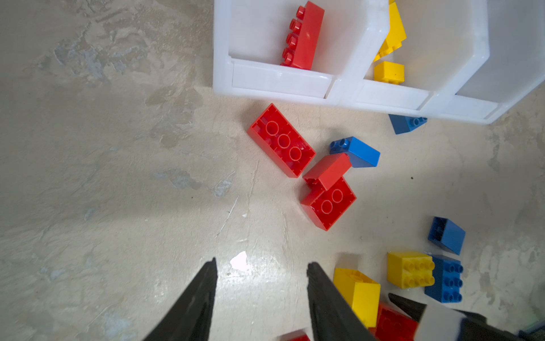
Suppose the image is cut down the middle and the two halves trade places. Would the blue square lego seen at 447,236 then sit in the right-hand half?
No
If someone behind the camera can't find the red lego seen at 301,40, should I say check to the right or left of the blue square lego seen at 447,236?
Left
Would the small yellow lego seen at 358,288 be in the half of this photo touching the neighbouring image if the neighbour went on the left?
No
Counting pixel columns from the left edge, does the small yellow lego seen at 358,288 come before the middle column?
No
